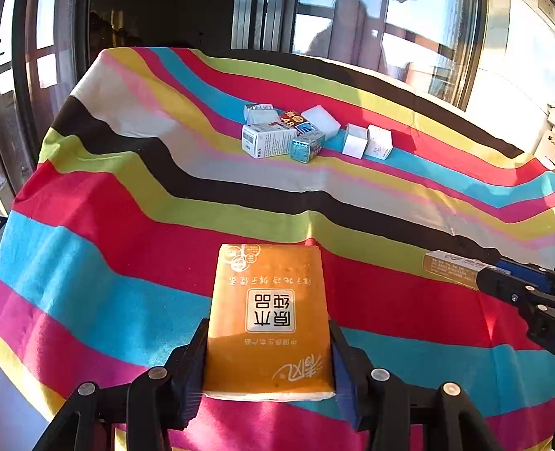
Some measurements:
Input: I'm checking: the spot at pixel 377,51 further than 0.3 metres from the camera?
Output: yes
Input: What's the spatial distance between the spot at pixel 108,217 and the spot at pixel 362,257? Measure in meters. Leave out the unit.
Output: 0.216
Input: How far is the spot at pixel 155,195 from me, looking through this camera? Measure in meters. Leave out the unit.
Output: 0.228
Input: From where the camera stands, is the spot at pixel 108,217 or the spot at pixel 231,138 closer?
Output: spot at pixel 108,217
